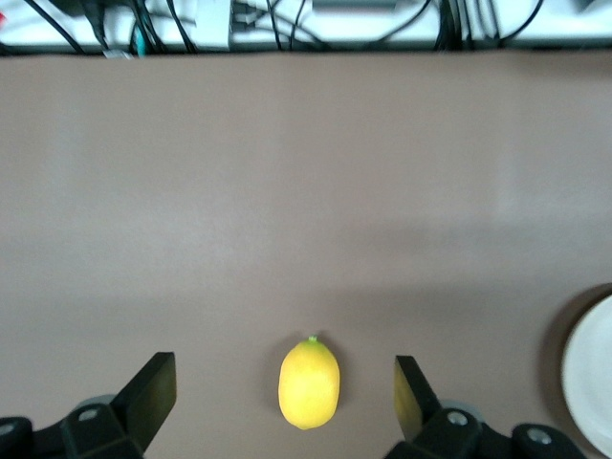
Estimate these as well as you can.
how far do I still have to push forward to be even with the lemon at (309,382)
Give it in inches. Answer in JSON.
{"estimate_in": 7.2}
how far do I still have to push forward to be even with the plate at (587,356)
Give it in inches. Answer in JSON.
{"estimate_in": 8.7}
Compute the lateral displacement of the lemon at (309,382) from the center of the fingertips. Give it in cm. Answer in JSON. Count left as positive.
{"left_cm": -1.0}
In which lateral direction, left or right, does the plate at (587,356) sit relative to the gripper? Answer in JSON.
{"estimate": "right"}
